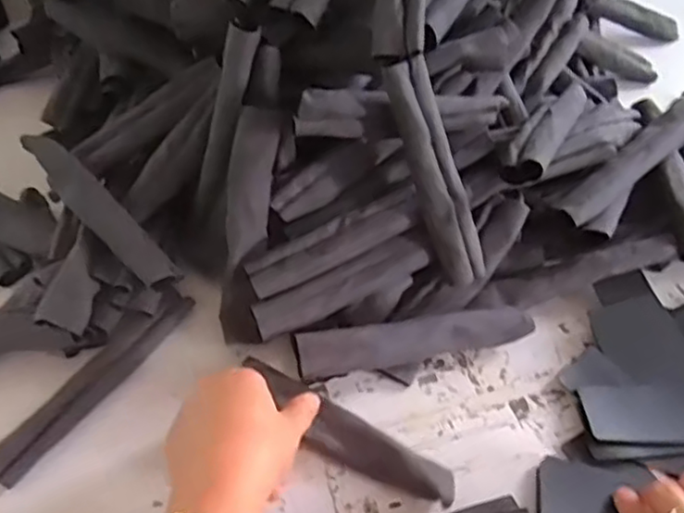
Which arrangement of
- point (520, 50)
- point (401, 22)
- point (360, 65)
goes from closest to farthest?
point (401, 22) → point (360, 65) → point (520, 50)

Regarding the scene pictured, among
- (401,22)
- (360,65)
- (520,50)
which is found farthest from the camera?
(520,50)

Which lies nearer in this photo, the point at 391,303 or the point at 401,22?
the point at 401,22

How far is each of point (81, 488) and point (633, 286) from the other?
455 millimetres

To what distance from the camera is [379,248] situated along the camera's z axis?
1.706 ft

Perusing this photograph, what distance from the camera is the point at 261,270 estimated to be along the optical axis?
1.639 feet

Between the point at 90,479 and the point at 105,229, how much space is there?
0.610 ft

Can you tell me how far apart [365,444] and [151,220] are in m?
0.263

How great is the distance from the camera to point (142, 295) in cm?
51.8

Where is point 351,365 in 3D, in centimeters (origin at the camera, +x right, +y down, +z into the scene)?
(0.7, 8.1, 49.2)

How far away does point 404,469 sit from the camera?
448 mm

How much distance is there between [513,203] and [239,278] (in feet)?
0.770

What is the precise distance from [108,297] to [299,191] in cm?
17.1

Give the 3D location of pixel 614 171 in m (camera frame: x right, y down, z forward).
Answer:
(0.234, -0.073, 0.570)

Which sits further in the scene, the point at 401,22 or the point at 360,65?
the point at 360,65

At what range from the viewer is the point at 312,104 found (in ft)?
1.451

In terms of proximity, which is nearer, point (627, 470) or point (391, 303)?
point (627, 470)

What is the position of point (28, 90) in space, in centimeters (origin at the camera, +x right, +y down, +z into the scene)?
(-35.5, -18.8, 74.0)

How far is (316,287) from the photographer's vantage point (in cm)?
50.5

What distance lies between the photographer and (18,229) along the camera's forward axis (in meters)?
0.569

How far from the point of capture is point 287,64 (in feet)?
1.606

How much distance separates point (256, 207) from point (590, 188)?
287 millimetres

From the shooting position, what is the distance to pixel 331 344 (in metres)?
0.487
